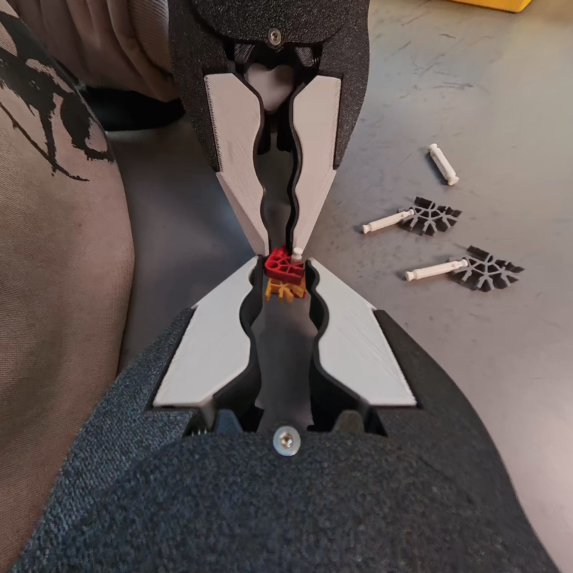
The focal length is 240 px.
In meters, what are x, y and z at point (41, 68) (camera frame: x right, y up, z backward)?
(-0.178, 0.158, -0.175)

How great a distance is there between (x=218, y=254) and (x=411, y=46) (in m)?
0.245

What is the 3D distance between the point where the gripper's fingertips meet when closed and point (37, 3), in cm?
28.2

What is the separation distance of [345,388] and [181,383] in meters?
0.046

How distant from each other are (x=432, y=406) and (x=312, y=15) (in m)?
0.157

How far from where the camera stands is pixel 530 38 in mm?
183

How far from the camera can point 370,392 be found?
0.215 feet

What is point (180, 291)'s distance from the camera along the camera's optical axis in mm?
189

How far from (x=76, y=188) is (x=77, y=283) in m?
0.075

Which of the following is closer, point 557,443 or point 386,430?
point 386,430

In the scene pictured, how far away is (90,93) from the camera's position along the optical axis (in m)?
0.268

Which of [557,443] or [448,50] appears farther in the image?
[448,50]

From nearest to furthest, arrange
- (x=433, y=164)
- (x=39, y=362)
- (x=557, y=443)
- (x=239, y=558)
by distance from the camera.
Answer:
(x=239, y=558) → (x=557, y=443) → (x=39, y=362) → (x=433, y=164)

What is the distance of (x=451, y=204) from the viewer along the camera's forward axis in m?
0.159

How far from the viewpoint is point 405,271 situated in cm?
15.3

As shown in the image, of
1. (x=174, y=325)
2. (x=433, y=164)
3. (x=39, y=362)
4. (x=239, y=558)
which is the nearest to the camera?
(x=239, y=558)

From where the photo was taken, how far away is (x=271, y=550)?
0.126ft

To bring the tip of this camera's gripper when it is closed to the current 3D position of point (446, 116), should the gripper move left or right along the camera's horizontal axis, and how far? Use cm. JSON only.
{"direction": "right", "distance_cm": 12.0}

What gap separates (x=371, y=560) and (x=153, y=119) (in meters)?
0.343

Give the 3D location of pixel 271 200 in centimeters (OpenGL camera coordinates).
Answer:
(-1.2, 7.0, -19.5)

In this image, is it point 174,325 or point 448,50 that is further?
point 448,50

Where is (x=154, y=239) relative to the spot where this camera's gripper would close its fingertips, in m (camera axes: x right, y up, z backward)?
(-0.116, 0.027, -0.059)

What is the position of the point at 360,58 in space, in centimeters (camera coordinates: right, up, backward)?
(3.6, 10.9, -11.5)

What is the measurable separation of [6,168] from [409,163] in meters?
0.256

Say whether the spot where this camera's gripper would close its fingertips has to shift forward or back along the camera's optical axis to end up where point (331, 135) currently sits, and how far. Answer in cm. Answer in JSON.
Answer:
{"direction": "back", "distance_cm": 2.7}

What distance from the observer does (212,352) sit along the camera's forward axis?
3.03 inches

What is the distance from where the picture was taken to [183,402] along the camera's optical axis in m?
0.063
